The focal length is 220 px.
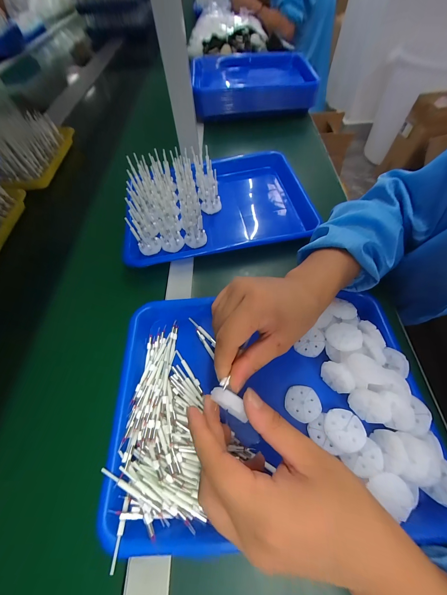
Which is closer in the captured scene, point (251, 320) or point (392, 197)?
point (251, 320)

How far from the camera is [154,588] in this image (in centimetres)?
22.6

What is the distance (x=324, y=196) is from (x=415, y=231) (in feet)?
2.413

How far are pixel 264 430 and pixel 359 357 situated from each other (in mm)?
155

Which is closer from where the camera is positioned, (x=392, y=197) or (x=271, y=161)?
(x=392, y=197)

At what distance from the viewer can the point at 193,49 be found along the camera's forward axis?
834mm

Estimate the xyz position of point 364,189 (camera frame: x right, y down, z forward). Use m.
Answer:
(0.966, -0.736, 1.515)

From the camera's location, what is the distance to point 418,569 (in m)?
0.135

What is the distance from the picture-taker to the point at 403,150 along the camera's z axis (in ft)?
4.254

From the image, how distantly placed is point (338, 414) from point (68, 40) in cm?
226.9

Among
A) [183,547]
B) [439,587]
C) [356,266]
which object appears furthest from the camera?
[356,266]

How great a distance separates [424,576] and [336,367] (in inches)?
5.79

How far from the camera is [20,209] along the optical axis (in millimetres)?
457

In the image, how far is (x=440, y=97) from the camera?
1.195m

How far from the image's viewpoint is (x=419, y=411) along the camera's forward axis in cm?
22.0

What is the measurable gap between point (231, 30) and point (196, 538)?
4.294ft

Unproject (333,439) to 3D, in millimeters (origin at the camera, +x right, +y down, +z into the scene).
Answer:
(112, 144, 225)

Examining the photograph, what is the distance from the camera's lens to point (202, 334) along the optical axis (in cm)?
30.3

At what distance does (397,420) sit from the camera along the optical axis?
22.1 cm

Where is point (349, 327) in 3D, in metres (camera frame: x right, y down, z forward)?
(0.154, 0.037, 0.271)

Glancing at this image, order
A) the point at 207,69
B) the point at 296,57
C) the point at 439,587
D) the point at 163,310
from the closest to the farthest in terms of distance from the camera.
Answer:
the point at 439,587
the point at 163,310
the point at 207,69
the point at 296,57

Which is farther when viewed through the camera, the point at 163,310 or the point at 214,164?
the point at 214,164

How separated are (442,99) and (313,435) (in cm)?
185.7
